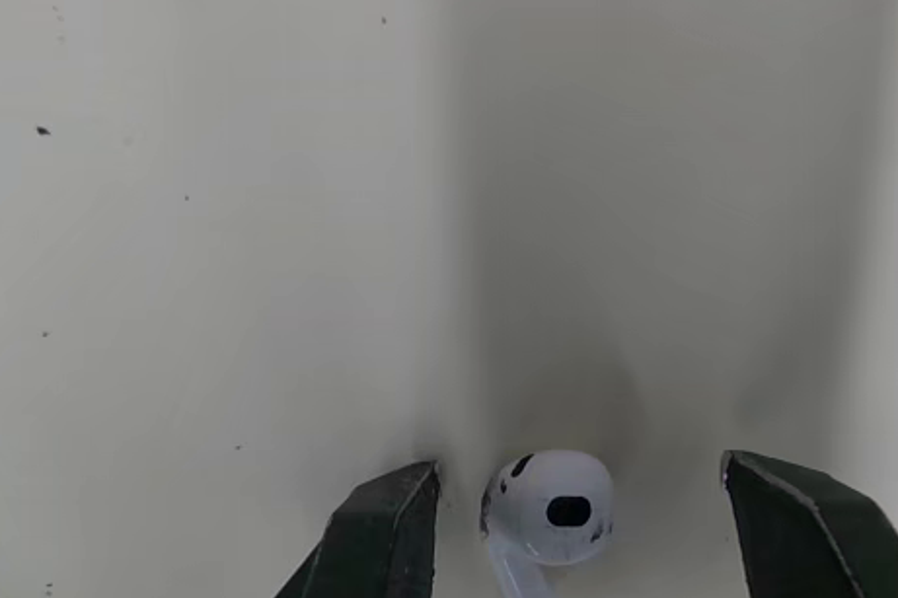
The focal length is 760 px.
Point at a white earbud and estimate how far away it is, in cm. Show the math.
Location: (548, 505)
Endpoints: (486, 491), (585, 559)
Span in pixels = √((585 - 486)² + (559 - 491)²) = 120 px
Physical span ≈ 1.6 cm
Distance from the camera = focal length · physical span / span in pixels = 760 · 1.6 / 120 = 10.1 cm
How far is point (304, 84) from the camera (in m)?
0.083
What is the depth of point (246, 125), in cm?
8.3
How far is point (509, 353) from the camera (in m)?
0.098
